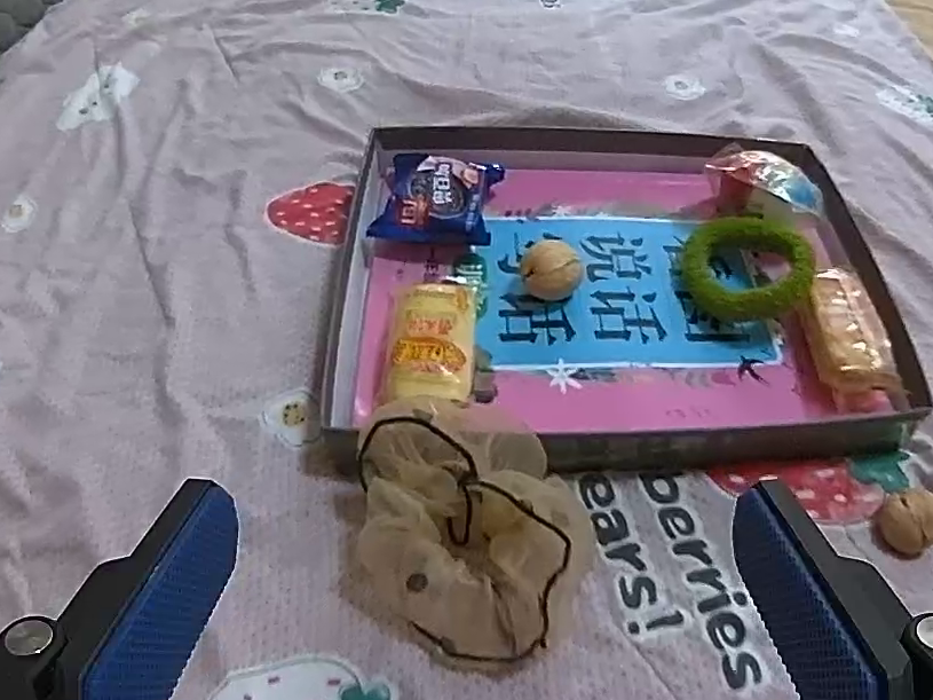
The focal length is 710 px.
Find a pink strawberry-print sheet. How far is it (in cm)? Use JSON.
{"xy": [136, 243], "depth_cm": 40.6}
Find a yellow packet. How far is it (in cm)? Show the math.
Position in the image: (431, 343)
Endpoints: (386, 342), (474, 343)
Size in the image = sqrt((474 - 386)**2 + (343 - 342)**2) = 88 px
Real size ~ 4.2 cm
Distance = focal length * real size / size in the image = 710 * 4.2 / 88 = 33.9 cm
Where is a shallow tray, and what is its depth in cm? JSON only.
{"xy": [623, 448], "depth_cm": 30.9}
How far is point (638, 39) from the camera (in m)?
0.59
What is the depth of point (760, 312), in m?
0.36
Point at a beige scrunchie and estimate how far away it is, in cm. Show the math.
Position in the image: (461, 541)
Endpoints: (358, 531), (594, 543)
Size in the image = sqrt((594 - 358)**2 + (543 - 531)**2) = 236 px
Real size ~ 9.0 cm
Distance = focal length * real size / size in the image = 710 * 9.0 / 236 = 27.1 cm
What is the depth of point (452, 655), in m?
0.25
